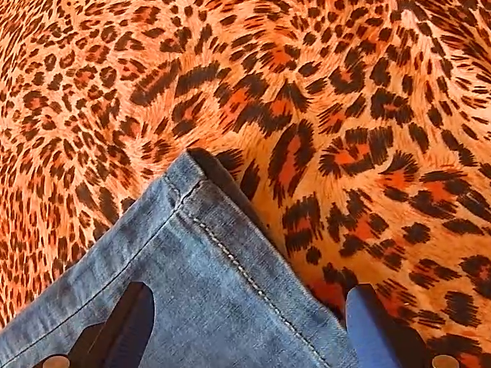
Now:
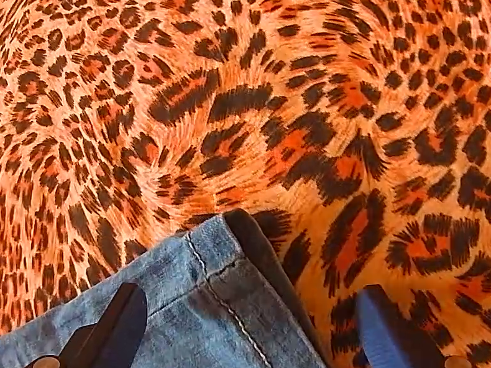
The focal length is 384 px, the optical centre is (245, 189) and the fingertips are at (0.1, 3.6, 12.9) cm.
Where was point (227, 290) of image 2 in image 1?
[197, 207]
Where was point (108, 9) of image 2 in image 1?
[91, 31]
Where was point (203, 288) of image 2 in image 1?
[179, 210]
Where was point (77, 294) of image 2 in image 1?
[86, 253]
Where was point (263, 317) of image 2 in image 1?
[226, 224]
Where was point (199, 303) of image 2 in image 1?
[178, 224]
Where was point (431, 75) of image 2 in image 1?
[338, 29]
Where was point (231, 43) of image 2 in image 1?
[186, 37]
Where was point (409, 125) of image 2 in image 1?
[324, 68]
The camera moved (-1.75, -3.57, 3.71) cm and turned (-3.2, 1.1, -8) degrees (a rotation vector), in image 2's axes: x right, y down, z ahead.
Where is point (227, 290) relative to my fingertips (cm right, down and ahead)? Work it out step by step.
Match in image 1: (197, 207)
Lens distortion: small
Without the rotation = (197, 207) rotated by (3.2, -1.1, 8) degrees = (189, 178)
Parallax in y = 178 - 290 = -112 px
Pixels from centre = 178 - 189 = -11 px
Depth = (focal length * move down - pixels from centre * move ahead) / parallax = (384 * (-3.57) - (-11) * 3.71) / (-112) = (-1370.88 - (-40.81)) / (-112) = -1330.07 / (-112) = 11.9 cm
Right of the camera = (x - centre x) * depth / focal length = (227 - 245) * 11.9 / 384 = -0.6 cm
Down from the camera = (y - centre y) * depth / focal length = (290 - 189) * 11.9 / 384 = 3.1 cm
From the fingertips = (right, down, depth) - fingertips = (-0.6, 3.1, 11.9) - (0.1, 3.6, 12.9) = (-0.7, -0.5, -1.0) cm
Between the fingers? yes
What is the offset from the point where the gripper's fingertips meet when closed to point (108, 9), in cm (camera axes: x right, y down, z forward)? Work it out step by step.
Match in image 1: (91, 31)
Lens distortion: too large to triangulate
Depth: about 19.5 cm
Right of the camera: about -8.0 cm
Down from the camera: about -10.5 cm
From the fingertips = (right, down, depth) - fingertips = (-8.0, -10.5, 19.5) - (0.1, 3.6, 12.9) = (-8.1, -14.1, 6.6) cm
Between the fingers? no
